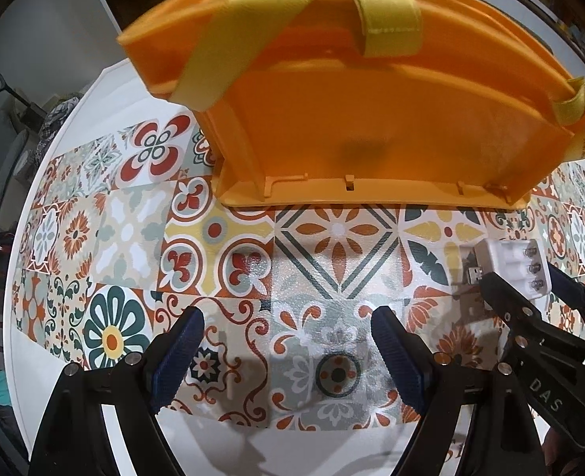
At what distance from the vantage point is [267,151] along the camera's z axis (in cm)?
13.6

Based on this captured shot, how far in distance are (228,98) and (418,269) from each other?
0.519ft

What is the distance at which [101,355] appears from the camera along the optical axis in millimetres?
148

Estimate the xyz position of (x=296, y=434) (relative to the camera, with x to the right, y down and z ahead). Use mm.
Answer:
(3, 132, 126)

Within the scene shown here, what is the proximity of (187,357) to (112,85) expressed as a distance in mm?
512

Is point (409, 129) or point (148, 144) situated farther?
point (148, 144)

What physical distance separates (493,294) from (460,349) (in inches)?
2.15

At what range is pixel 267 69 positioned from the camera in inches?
2.80

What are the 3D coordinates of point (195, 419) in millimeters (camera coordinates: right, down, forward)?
(-70, 132, 131)

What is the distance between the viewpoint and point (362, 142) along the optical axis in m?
0.13

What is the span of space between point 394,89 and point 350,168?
0.252ft

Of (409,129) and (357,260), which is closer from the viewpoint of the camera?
(409,129)

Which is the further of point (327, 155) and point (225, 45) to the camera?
point (327, 155)

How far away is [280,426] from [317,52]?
0.20 m

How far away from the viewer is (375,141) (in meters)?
0.12

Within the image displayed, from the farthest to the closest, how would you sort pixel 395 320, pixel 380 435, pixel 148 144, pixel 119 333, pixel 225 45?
1. pixel 148 144
2. pixel 119 333
3. pixel 380 435
4. pixel 395 320
5. pixel 225 45

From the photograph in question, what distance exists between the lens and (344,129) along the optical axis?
0.378 ft

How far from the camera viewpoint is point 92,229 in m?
0.19

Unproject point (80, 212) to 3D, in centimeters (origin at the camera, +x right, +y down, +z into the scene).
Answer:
(-24.5, -3.1, 20.2)

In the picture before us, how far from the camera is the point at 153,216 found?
18.9 cm

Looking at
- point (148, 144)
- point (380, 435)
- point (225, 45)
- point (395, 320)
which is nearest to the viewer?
point (225, 45)

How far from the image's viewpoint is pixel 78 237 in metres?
0.19

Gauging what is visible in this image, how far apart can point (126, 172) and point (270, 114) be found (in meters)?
0.20
